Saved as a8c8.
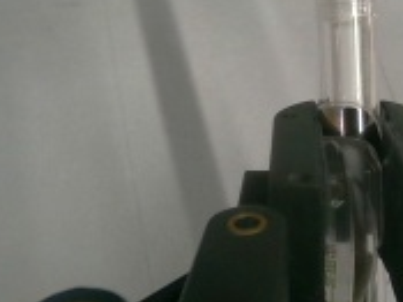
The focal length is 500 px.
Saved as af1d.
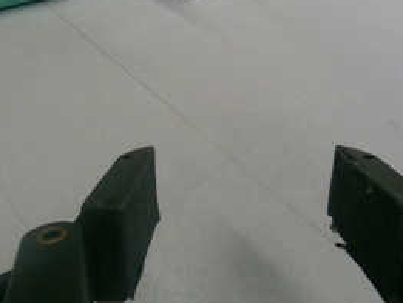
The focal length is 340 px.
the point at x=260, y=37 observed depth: 0.235 m.
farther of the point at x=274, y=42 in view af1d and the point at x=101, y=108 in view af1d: The point at x=274, y=42 in view af1d.
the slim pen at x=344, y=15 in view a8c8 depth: 0.093 m.
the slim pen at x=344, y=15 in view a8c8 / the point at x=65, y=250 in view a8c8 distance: 0.094 m.
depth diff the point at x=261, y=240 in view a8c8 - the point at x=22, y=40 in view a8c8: -0.095 m.
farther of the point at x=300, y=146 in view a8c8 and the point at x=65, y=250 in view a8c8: The point at x=65, y=250 in view a8c8.
